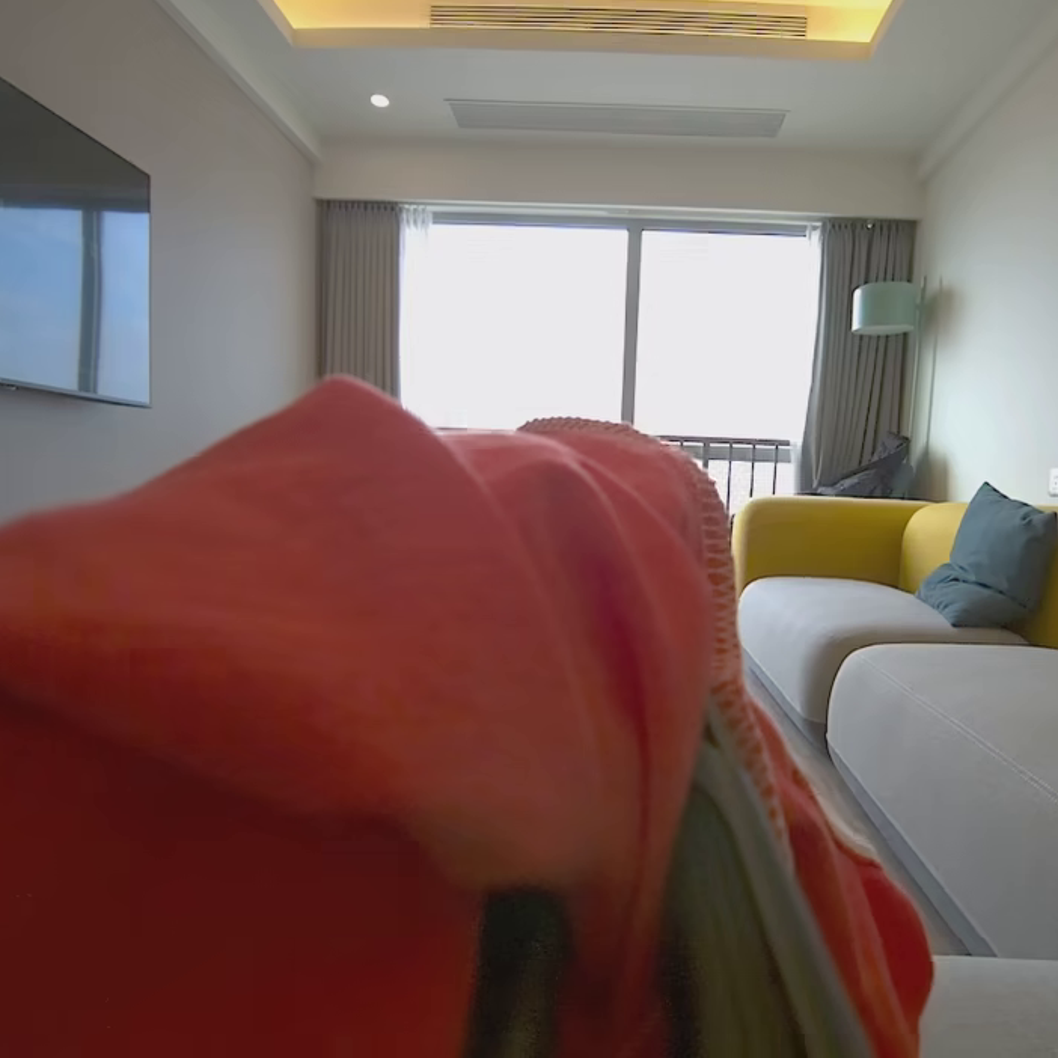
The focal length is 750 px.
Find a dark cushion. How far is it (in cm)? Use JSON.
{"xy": [983, 588], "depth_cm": 174.3}
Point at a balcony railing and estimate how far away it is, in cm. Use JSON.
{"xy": [749, 464], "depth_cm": 365.2}
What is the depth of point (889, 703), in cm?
128.9
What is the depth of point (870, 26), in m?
2.911
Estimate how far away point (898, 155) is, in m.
3.485
